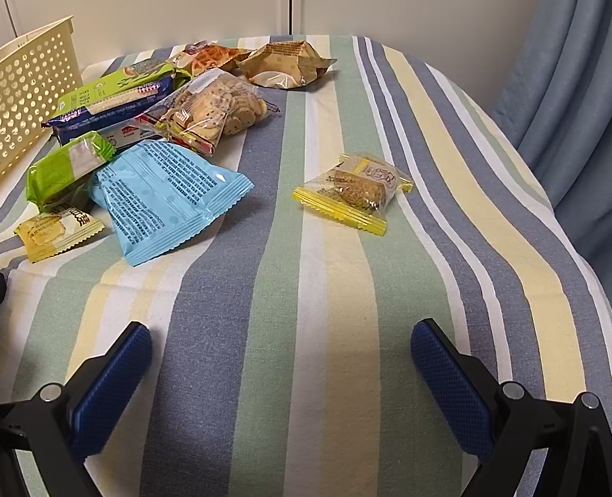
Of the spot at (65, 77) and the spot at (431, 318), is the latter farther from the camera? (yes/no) No.
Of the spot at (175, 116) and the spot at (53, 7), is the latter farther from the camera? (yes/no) Yes.
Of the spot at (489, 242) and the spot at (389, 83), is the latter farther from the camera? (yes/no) Yes.
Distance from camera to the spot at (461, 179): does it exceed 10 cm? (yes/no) Yes.
